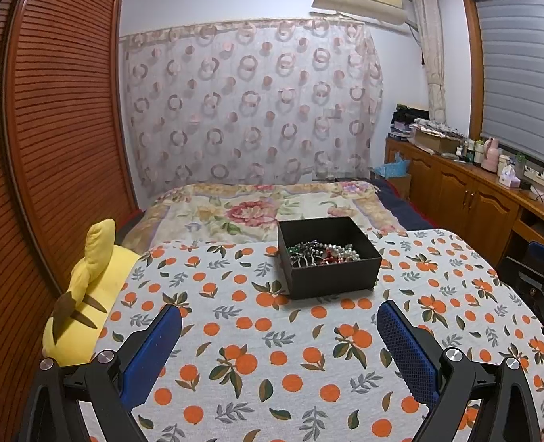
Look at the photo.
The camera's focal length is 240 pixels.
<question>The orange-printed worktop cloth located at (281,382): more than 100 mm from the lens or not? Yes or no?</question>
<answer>yes</answer>
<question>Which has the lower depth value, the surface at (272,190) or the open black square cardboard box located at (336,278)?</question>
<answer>the open black square cardboard box located at (336,278)</answer>
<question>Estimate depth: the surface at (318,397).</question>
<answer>roughly 193 mm</answer>
